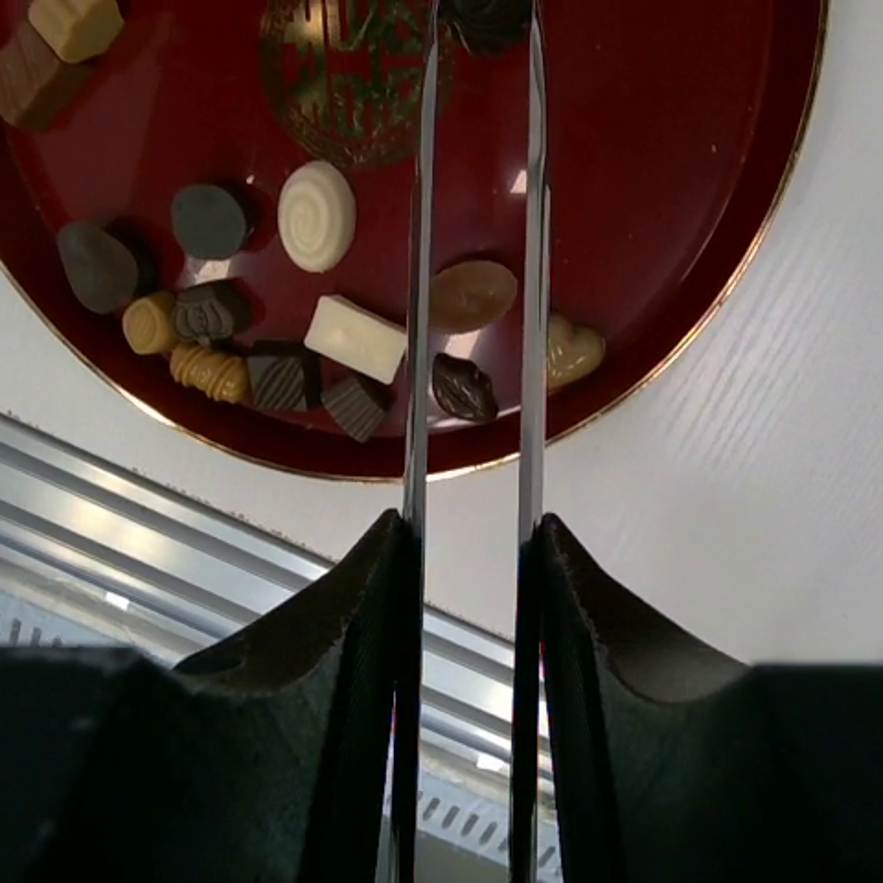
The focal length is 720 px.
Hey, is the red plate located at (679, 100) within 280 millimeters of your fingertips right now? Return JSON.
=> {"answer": true}
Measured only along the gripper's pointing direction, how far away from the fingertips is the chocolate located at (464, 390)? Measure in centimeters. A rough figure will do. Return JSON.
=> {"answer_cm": 11}
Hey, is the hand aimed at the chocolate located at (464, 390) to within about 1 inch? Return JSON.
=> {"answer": false}
